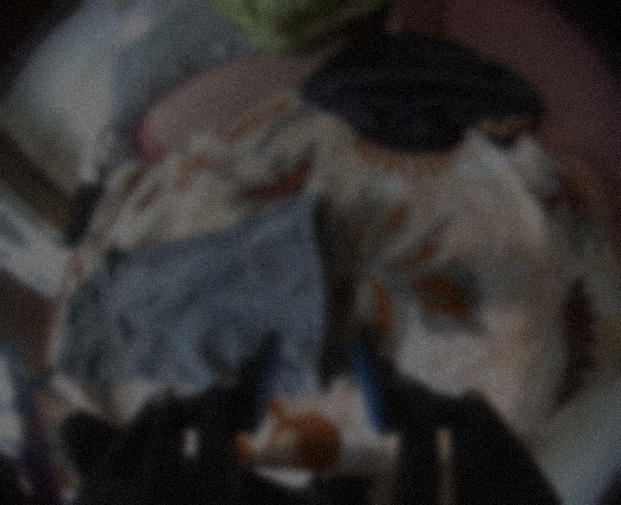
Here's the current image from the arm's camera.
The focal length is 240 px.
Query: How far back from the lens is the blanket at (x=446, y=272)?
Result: 16 cm from the camera.
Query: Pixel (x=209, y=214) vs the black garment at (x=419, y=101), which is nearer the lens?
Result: The black garment at (x=419, y=101) sits closer.
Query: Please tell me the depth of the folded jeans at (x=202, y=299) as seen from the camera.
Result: The folded jeans at (x=202, y=299) sits about 22 cm away.
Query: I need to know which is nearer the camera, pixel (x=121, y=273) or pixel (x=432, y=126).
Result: That's pixel (x=432, y=126).
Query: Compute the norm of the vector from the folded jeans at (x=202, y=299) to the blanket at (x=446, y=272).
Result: Approximately 22 cm.
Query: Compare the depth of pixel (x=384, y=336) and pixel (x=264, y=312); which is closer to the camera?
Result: It's pixel (x=384, y=336).
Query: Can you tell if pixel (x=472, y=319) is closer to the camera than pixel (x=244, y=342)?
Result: Yes.
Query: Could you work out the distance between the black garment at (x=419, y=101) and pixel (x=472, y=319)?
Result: 26 cm
